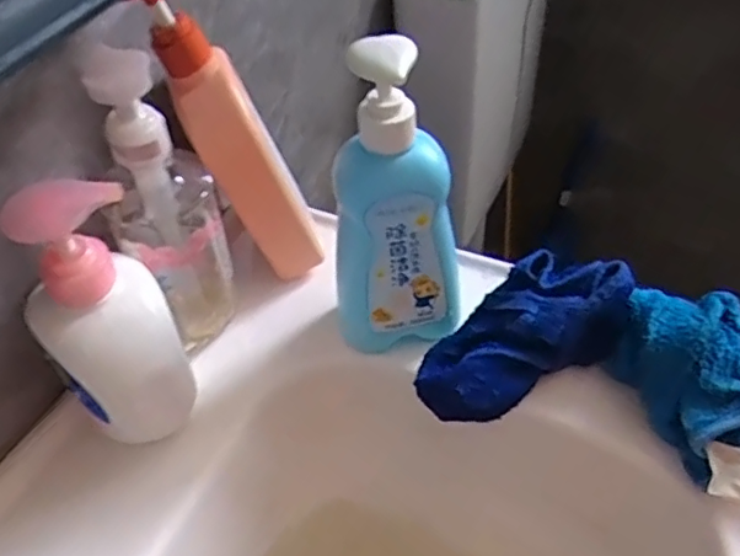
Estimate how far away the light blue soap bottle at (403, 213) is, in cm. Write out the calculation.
Edges: (376, 35), (388, 349)
Physical size: about 18.9 cm
Size in the image = sqrt((388 - 376)^2 + (349 - 35)^2) = 314 px
Focal length: about 690 px
Depth = focal length * physical size / size in the image = 690 * 18.9 / 314 = 41.5 cm
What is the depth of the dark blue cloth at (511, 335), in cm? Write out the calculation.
Edges: (450, 420), (612, 260)
Physical size: about 14.7 cm
Size in the image = sqrt((612 - 450)^2 + (420 - 260)^2) = 228 px
Depth = focal length * physical size / size in the image = 690 * 14.7 / 228 = 44.5 cm
